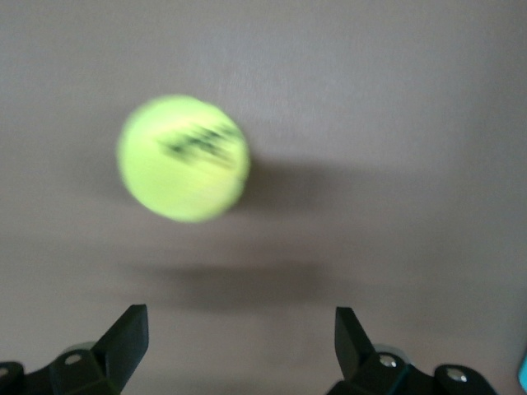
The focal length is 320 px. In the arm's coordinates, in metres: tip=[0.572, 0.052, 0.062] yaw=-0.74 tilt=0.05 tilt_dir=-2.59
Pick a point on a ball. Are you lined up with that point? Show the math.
Ball: at (183, 158)
Going straight down, the gripper lands at: (250, 267)
Gap right in the picture ≈ -0.032 m
Gap up in the picture ≈ 0.079 m
Picture right, in the arm's axes = (cos(yaw), sin(yaw)) = (cos(-0.74), sin(-0.74)) = (0.738, -0.674)
Picture up, in the arm's axes = (-sin(yaw), cos(yaw)) = (0.674, 0.738)
Move = gap right * picture right + gap up * picture up = -0.032 * (0.738, -0.674) + 0.079 * (0.674, 0.738) = (0.030, 0.080) m
Goal = tip + move = (0.572, 0.052) + (0.030, 0.080) = (0.602, 0.132) m
Distance to move = sqrt(0.030^2 + 0.080^2) = 0.085 m
Lined up (within 0.02 m)? 0.085 >= 0.02, so no
